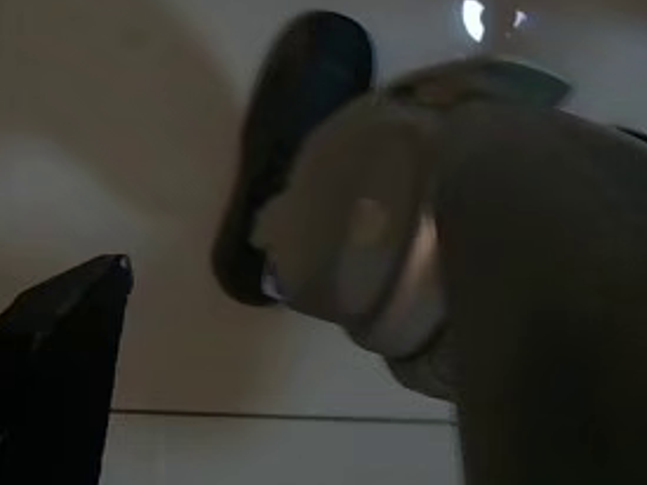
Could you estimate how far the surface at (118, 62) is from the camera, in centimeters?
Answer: 59.4 centimeters
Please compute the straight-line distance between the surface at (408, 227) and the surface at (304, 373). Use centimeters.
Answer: 43.4 centimeters
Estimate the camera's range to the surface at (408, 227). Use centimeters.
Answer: 26.0 centimeters
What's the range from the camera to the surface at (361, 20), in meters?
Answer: 0.600 meters
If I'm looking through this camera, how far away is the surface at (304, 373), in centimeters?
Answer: 68.2 centimeters
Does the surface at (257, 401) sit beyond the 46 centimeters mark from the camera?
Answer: Yes
